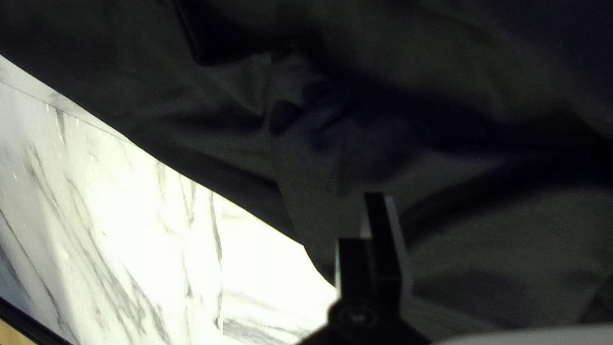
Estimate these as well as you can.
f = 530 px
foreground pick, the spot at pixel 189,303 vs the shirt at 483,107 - the shirt at 483,107
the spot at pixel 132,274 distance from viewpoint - 40.3 cm
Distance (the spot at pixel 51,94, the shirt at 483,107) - 27.0 cm
